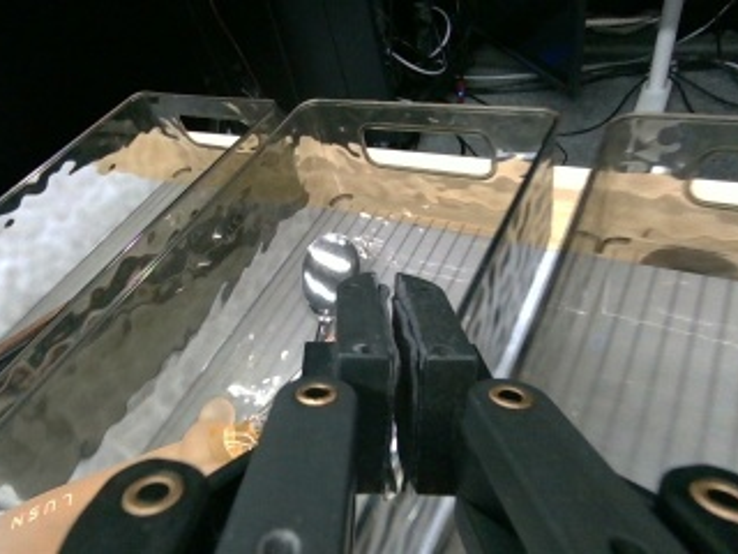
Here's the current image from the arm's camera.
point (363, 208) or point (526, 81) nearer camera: Point (363, 208).
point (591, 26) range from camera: 168.4 cm.
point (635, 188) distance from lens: 25.1 cm.
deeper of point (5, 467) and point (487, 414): Point (5, 467).
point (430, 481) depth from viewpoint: 8.0 cm.
